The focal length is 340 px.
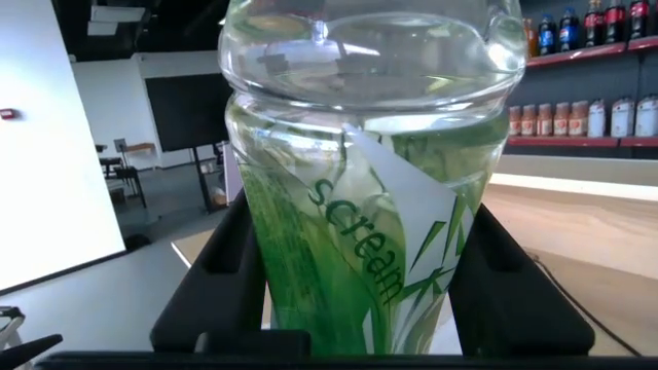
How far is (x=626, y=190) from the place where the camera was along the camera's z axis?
18.49 inches

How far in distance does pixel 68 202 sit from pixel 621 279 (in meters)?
3.377

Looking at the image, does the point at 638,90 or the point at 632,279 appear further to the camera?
the point at 638,90

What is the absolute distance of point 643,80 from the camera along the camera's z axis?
1.748 meters

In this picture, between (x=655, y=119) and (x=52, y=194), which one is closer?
(x=655, y=119)

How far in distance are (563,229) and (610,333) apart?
0.200 m

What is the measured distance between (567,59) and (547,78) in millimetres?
327

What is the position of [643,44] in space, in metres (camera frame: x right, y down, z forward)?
(1.466, -0.649, 1.548)

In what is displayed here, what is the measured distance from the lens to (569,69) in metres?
1.959

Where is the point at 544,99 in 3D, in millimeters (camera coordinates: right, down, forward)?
(1375, -540, 2112)

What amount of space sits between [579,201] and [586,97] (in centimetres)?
188.3

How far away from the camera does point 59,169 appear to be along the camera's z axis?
8.693ft

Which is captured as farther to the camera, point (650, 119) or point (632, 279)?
point (650, 119)

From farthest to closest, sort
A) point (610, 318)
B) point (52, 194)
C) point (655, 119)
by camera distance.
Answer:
point (52, 194) → point (655, 119) → point (610, 318)

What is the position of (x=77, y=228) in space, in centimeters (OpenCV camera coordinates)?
(-207.9, 37.1, 275.5)

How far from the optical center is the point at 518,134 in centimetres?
195.3

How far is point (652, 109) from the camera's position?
1591mm

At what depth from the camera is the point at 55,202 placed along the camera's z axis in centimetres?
264.9

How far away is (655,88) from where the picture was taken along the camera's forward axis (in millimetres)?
1727

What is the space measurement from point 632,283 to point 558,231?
12.0 cm

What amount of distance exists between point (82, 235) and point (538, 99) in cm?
359.9

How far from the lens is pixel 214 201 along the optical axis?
3704mm

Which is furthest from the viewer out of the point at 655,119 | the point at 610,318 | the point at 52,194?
the point at 52,194
